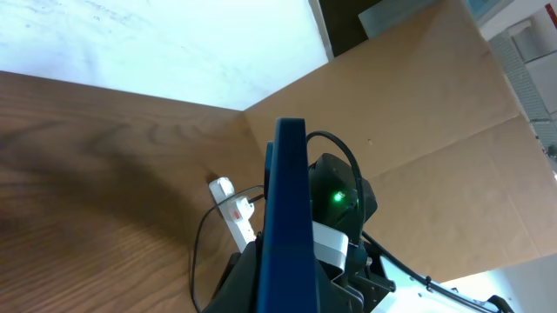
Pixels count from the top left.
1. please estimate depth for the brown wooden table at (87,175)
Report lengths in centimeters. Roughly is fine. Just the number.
37
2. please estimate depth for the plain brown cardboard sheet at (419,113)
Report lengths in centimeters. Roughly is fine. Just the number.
87
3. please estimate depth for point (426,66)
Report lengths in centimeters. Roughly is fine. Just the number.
84
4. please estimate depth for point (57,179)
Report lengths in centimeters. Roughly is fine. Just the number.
33
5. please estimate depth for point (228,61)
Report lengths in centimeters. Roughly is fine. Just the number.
60
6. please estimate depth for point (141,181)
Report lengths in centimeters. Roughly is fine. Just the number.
46
